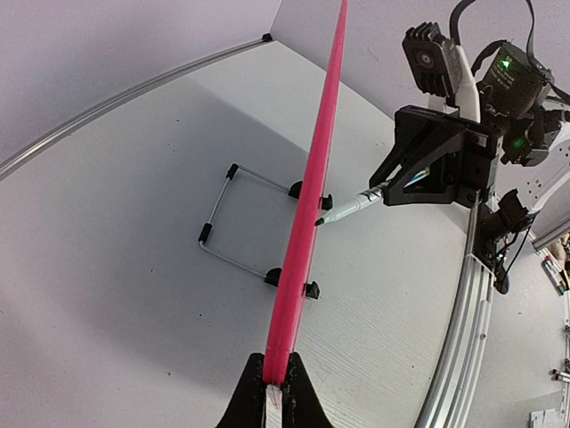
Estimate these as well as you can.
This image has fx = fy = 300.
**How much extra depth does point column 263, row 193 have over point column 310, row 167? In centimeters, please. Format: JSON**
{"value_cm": 37.9}

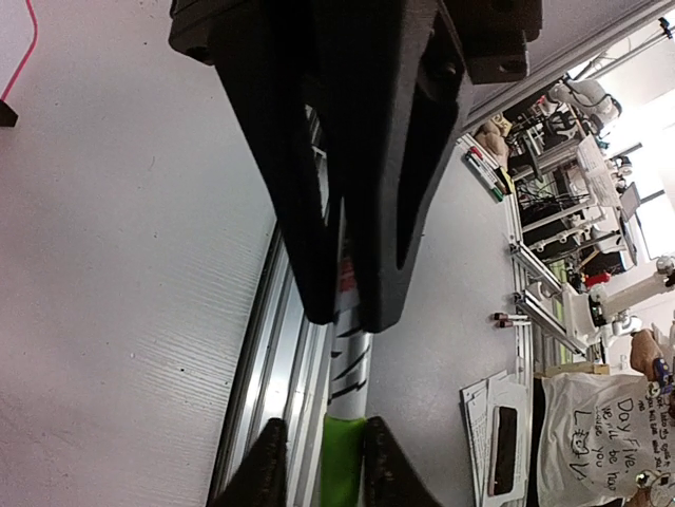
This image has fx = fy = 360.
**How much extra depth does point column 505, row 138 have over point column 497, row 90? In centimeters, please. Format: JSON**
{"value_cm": 75.4}

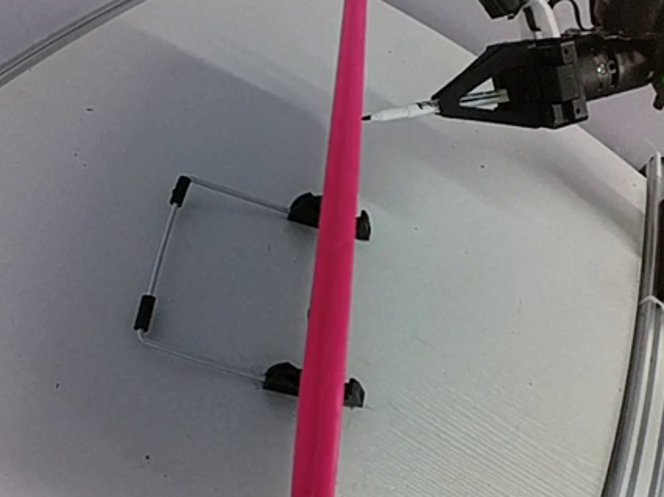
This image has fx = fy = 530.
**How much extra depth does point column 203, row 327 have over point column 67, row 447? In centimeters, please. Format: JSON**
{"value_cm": 7.9}

